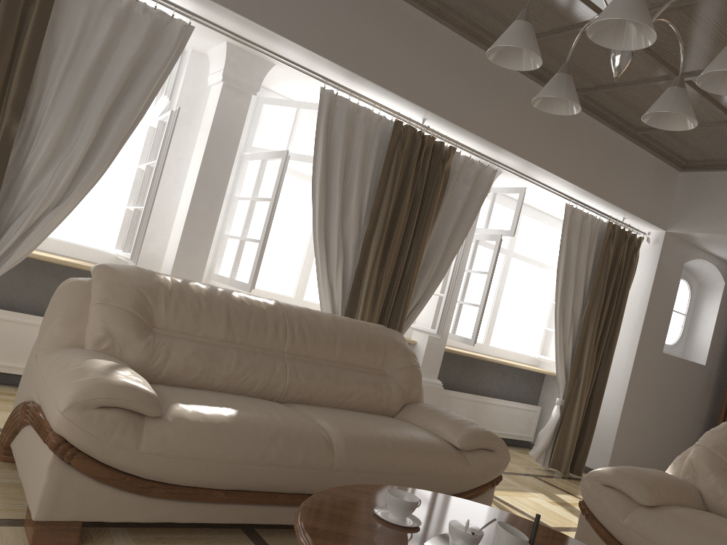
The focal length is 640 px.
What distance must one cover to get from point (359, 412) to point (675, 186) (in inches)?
162

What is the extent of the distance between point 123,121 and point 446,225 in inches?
89.3

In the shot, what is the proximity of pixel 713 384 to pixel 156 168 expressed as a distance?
5.84 metres

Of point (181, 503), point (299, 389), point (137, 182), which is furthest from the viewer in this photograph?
point (137, 182)

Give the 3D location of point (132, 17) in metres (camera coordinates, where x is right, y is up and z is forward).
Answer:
(-1.18, 1.30, 3.30)

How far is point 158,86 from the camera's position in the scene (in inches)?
134

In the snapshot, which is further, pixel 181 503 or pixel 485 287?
pixel 485 287

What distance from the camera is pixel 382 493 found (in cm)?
219

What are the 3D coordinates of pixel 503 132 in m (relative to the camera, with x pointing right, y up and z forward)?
(0.99, 0.99, 4.55)

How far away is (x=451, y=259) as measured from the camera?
4.64 meters

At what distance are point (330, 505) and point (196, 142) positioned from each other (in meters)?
2.81

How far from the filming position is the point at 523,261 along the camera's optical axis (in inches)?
249

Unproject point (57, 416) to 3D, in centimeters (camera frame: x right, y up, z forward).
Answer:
(-95, -45, 200)

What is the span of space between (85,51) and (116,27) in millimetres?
202

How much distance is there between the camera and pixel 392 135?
416cm

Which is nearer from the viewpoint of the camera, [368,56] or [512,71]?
[368,56]

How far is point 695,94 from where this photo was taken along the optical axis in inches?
168

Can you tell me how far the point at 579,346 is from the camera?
17.9ft

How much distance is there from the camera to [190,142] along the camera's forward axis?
13.9 feet

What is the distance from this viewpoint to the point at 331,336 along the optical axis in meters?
3.28

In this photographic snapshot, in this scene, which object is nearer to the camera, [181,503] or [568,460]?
[181,503]

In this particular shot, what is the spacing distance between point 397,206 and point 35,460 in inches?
106

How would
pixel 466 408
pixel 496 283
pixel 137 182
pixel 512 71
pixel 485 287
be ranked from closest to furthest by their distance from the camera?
pixel 137 182, pixel 512 71, pixel 485 287, pixel 466 408, pixel 496 283
